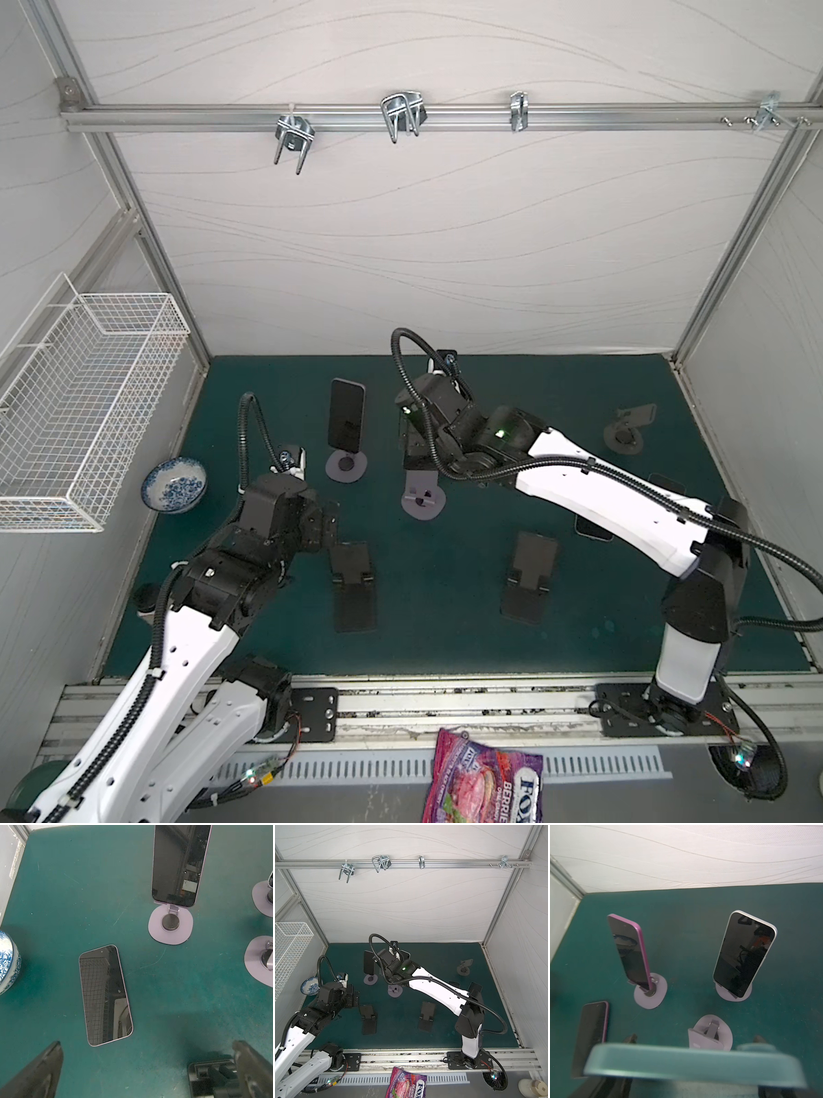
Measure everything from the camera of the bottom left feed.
| the purple-edged phone at (105, 995) distance from fingertips (inches) | 8 |
